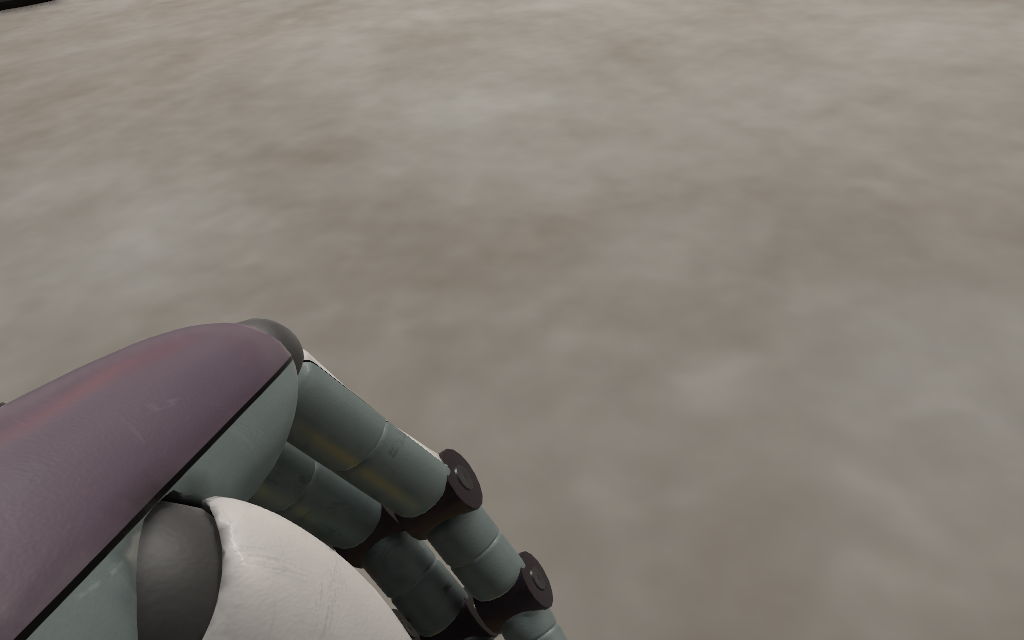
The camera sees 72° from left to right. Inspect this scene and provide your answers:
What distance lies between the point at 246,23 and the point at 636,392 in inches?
48.30

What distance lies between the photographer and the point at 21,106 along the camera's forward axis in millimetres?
1037

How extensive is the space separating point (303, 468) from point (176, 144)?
83.7 centimetres

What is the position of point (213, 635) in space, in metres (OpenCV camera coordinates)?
(-0.031, 0.033, 0.073)

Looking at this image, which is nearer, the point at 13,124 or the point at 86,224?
the point at 86,224

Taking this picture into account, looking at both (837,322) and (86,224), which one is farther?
(86,224)

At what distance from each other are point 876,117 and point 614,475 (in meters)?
0.57

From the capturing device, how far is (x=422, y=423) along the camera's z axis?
1.447 feet

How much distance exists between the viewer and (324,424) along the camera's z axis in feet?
0.44

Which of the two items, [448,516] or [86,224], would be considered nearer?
[448,516]

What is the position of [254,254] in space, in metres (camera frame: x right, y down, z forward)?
(-0.232, -0.059, 0.629)

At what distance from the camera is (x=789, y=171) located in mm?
669

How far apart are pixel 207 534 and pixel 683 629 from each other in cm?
29.2

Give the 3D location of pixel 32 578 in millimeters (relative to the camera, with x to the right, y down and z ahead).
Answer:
(-41, 22, 60)

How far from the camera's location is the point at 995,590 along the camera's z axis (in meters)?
0.32

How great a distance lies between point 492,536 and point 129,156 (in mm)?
857

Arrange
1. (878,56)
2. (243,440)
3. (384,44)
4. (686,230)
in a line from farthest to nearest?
1. (384,44)
2. (878,56)
3. (686,230)
4. (243,440)

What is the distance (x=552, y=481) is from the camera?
39.6cm

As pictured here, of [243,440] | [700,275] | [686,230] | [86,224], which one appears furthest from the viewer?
[86,224]

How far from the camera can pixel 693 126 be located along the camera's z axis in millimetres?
772

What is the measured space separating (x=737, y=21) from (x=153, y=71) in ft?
3.04

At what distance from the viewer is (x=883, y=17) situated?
1.03 m

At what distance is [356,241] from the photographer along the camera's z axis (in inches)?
24.88
